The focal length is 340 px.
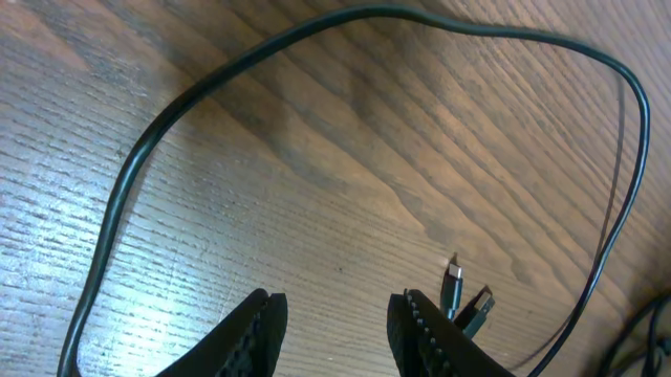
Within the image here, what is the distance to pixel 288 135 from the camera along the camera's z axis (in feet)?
0.462

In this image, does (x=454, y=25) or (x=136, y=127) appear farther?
(x=454, y=25)

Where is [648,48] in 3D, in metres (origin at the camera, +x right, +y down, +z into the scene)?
(0.197, -0.089, 0.215)

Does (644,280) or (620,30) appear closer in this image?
(620,30)

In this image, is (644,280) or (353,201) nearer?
(353,201)

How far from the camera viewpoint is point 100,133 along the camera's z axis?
0.115 meters

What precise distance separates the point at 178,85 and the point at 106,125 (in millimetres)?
28

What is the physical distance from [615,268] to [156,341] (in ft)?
1.095

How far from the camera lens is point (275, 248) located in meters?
0.153

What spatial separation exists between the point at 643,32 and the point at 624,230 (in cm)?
14.6

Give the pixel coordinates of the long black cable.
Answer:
(131, 168)

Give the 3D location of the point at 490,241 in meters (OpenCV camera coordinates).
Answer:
(0.093, 0.032, 0.207)

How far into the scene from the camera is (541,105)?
192 millimetres

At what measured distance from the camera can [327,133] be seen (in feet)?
0.484

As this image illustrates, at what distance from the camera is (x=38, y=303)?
0.122 meters

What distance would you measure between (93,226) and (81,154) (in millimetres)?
27

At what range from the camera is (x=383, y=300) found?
187 millimetres

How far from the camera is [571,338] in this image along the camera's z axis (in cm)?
28.1
